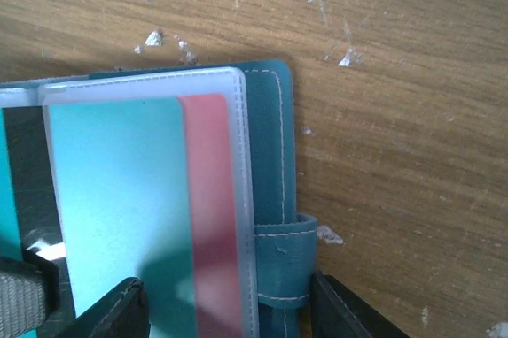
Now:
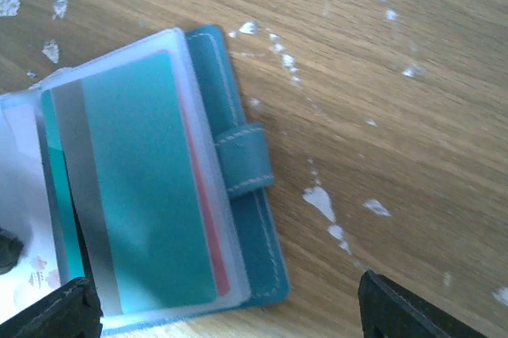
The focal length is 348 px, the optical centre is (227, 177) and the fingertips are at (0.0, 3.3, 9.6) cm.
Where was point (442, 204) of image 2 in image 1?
[407, 223]
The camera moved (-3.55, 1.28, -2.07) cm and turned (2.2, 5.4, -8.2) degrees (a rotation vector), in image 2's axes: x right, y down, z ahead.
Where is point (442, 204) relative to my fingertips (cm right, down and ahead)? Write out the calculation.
In image 1: (407, 223)
Lens distortion: small
Corrected for the turn = (407, 223) rotated by (-2.2, -5.4, 8.2) degrees = (360, 257)
Shift in x = 360 - 442 = -82 px
Pixels from centre = 360 - 227 = 133 px
Depth = (focal length * move right - pixels from centre * move ahead) / shift = (348 * (-3.55) - 133 * (-2.07)) / (-82) = (-1235.4 - (-275.31)) / (-82) = -960.09 / (-82) = 11.7 cm
Right of the camera = (x - centre x) * depth / focal length = (442 - 227) * 11.7 / 348 = 7.2 cm
Down from the camera = (y - centre y) * depth / focal length = (204 - 177) * 11.7 / 348 = 0.9 cm
Offset = (right, down, depth) - fingertips = (7.2, 0.9, 11.7) - (0.0, 3.3, 9.6) = (7.2, -2.4, 2.1) cm
Between the fingers? no
